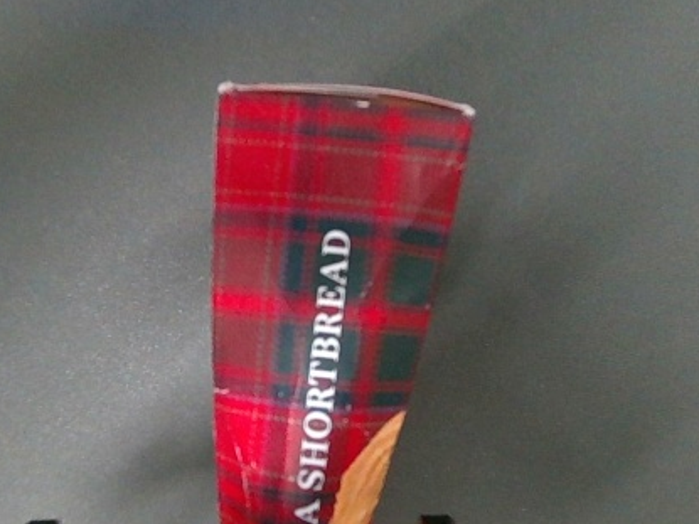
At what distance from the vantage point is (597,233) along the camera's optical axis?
215mm

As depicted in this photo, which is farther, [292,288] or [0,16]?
[0,16]

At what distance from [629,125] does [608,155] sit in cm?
1.1

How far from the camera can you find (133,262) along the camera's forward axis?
202 millimetres

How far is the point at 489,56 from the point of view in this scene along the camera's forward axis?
0.211 metres

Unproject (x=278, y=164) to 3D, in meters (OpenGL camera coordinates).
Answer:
(-0.011, 0.015, -0.099)

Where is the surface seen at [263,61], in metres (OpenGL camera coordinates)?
(-0.027, 0.061, -0.204)

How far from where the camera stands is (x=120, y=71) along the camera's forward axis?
20.0 cm

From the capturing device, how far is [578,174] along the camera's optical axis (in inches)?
8.44

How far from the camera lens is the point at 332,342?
10.0cm

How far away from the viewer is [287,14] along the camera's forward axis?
204 mm

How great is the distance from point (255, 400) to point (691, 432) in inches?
6.96

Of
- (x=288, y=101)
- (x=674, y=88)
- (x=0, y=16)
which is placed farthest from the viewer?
(x=674, y=88)

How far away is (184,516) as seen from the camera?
0.206m

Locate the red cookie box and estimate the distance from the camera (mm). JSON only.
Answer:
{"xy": [320, 410], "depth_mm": 100}

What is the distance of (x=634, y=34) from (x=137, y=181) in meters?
0.159

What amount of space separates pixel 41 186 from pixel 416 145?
0.473ft

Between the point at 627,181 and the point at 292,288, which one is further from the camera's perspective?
the point at 627,181
